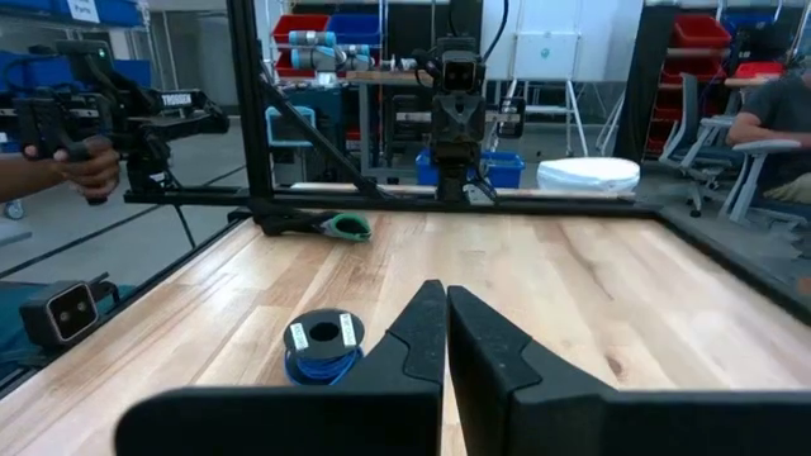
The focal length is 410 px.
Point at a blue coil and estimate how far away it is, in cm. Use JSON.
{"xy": [322, 371], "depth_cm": 32.4}
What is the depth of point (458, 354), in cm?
8.8
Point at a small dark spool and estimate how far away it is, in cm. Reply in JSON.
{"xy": [319, 322], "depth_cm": 35.6}
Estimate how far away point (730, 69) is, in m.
3.606
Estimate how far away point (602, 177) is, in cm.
168.4
